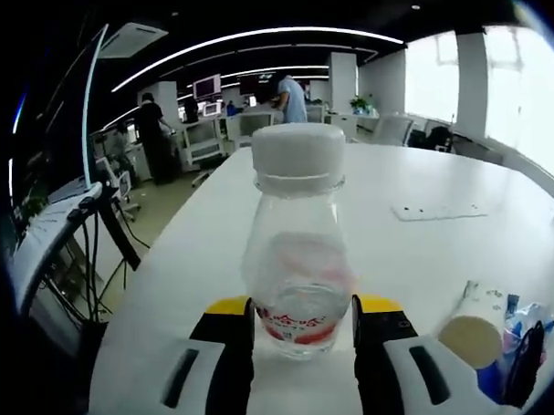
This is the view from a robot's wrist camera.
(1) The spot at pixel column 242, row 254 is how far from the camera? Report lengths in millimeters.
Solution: approx. 266mm
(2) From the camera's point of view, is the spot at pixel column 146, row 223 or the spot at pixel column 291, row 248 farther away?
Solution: the spot at pixel column 146, row 223
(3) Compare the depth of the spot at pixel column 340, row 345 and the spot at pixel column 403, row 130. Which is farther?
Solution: the spot at pixel column 403, row 130
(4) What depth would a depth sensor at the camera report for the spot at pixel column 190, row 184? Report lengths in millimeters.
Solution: approx. 2734mm
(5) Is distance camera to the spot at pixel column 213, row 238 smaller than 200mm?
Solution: no
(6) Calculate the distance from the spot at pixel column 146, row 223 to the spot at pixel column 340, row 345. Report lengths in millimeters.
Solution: approx. 2440mm
